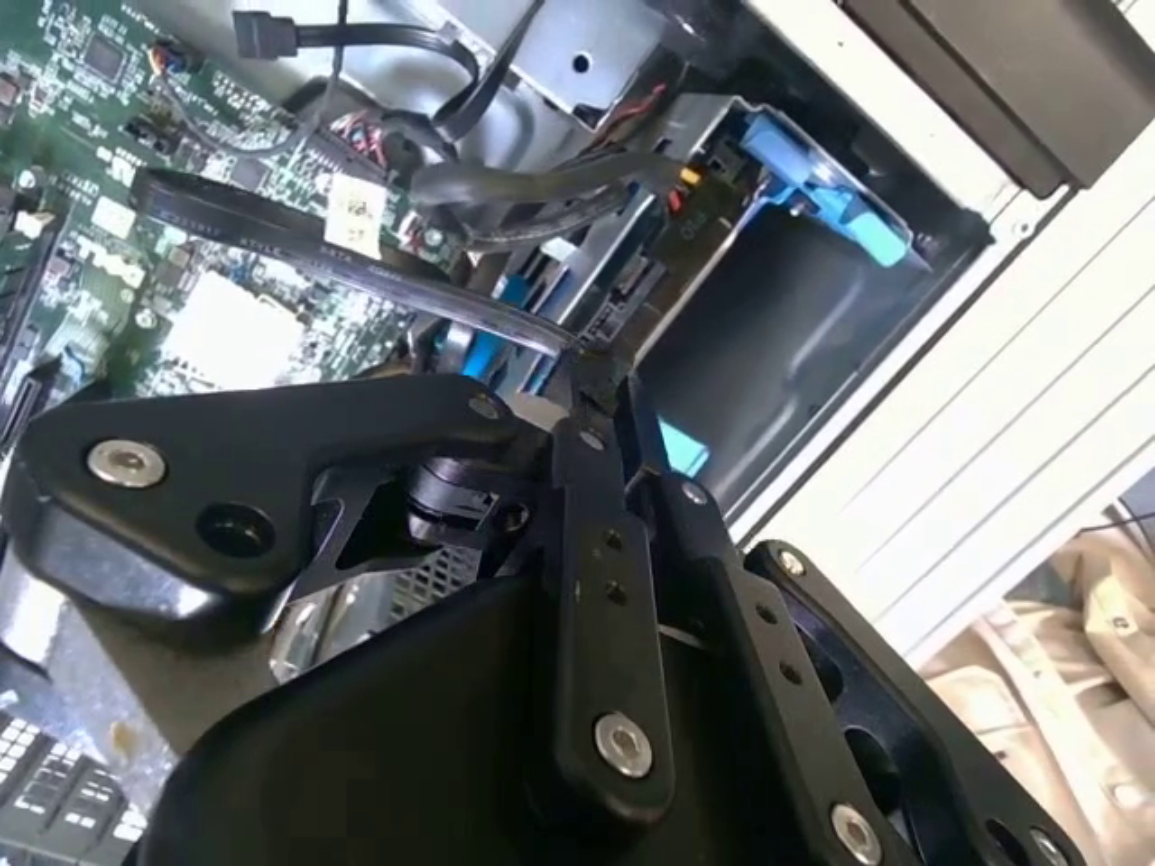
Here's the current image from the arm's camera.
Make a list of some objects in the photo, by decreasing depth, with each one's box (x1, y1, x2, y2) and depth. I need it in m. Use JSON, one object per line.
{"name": "beige cloth", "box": [922, 529, 1155, 866], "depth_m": 0.566}
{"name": "green circuit board", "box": [0, 0, 408, 401], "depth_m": 0.296}
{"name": "black cable connector", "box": [233, 11, 298, 60], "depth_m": 0.233}
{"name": "blue plastic latch", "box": [808, 188, 910, 267], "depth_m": 0.171}
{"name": "blue plastic latch", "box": [742, 115, 814, 188], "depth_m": 0.159}

